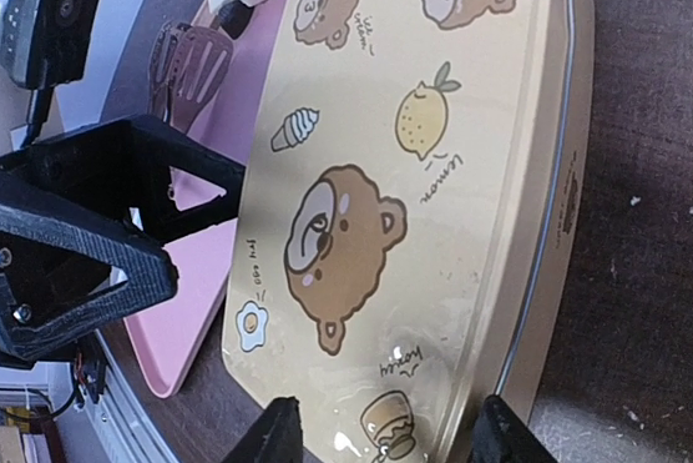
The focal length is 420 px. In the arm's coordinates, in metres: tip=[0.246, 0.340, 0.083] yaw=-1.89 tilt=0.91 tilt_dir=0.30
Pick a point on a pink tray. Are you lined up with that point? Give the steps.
Pink tray: at (168, 331)
Going straight down, the gripper lands at: (406, 410)
Gap right in the image: about -0.253 m
Gap up in the image: about 0.007 m
Image right, in the arm's axes = (cos(yaw), sin(yaw)) = (cos(-1.89), sin(-1.89)) = (-0.314, -0.949)
Image up, in the arm's axes = (-sin(yaw), cos(yaw)) = (0.949, -0.314)
Move = gap right * image right + gap up * image up = -0.253 * (-0.314, -0.949) + 0.007 * (0.949, -0.314) = (0.086, 0.238) m
Goal = tip + move = (0.246, 0.340) + (0.086, 0.238) = (0.332, 0.578) m
Distance to move = sqrt(0.086^2 + 0.238^2) = 0.253 m
Lined up (within 0.02 m)? 0.253 >= 0.02, so no
